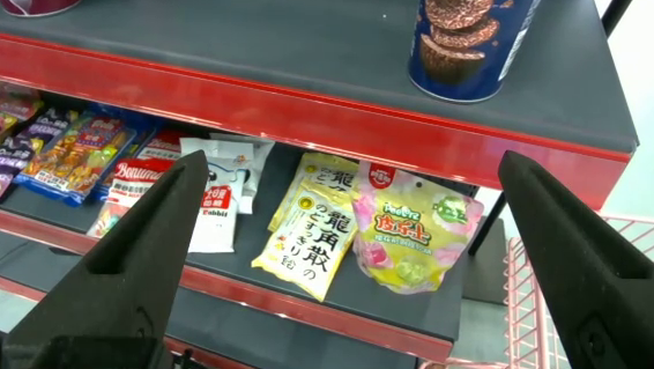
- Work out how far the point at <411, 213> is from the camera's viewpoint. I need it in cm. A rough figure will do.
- 52 cm
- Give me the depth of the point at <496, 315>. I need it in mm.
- 1085 mm
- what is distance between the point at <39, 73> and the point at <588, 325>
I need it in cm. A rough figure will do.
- 40 cm
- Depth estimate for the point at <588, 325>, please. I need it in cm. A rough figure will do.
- 8 cm
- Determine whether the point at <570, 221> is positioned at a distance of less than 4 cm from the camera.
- no
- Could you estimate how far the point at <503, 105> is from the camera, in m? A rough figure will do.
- 0.26 m
